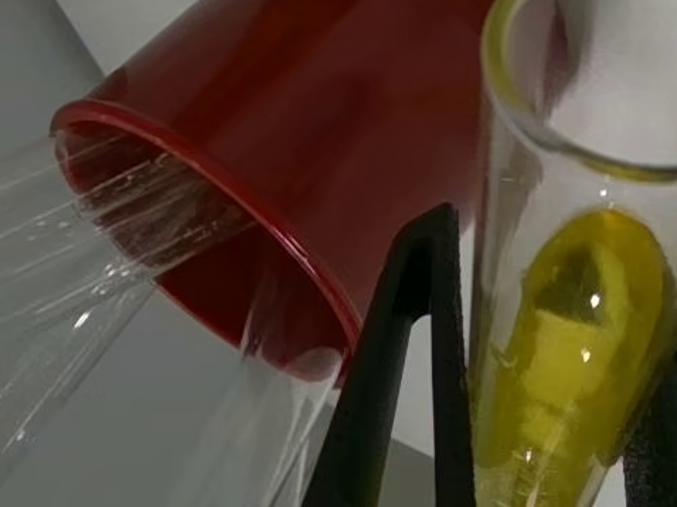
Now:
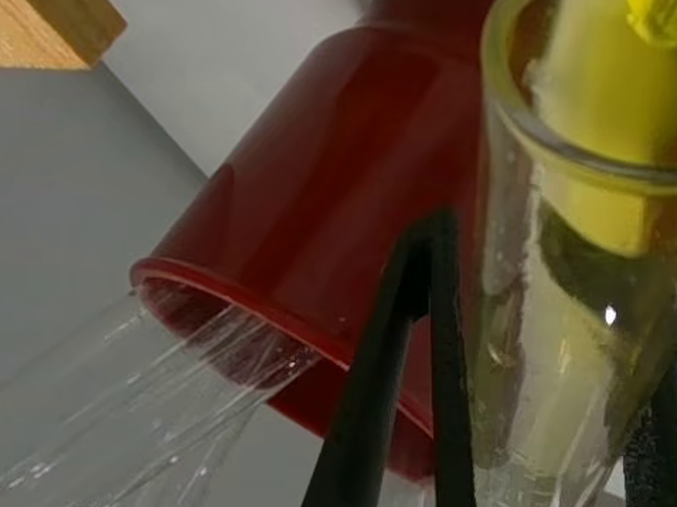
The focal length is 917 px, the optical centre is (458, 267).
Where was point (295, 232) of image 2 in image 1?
[229, 98]
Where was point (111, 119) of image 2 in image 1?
[43, 36]
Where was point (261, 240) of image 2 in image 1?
[194, 100]
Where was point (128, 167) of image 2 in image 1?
[53, 88]
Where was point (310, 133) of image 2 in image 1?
[256, 16]
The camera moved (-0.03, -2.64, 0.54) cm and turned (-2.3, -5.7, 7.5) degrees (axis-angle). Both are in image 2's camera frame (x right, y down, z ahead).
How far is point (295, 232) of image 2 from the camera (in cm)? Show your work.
Match in image 1: (229, 98)
Lens distortion: small
With the camera's turn undone = (229, 98) rotated by (2.3, 5.7, -7.5) degrees = (300, 89)
Shift in y = 89 - 232 = -143 px
Pixels from centre = 89 - 267 = -178 px
Depth = (focal length * move down - pixels from centre * move ahead) / shift = (917 * (-2.64) - (-178) * 0.54) / (-143) = (-2420.88 - (-96.12)) / (-143) = -2324.76 / (-143) = 16.3 cm
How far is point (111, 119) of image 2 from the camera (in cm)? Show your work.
Match in image 1: (43, 36)
Lens distortion: small
With the camera's turn undone = (43, 36) rotated by (2.3, 5.7, -7.5) degrees = (117, 56)
Shift in y = 56 - 119 = -63 px
Pixels from centre = 56 - 267 = -211 px
Depth = (focal length * move down - pixels from centre * move ahead) / shift = (917 * (-2.64) - (-211) * 0.54) / (-63) = (-2420.88 - (-113.94)) / (-63) = -2306.94 / (-63) = 36.6 cm
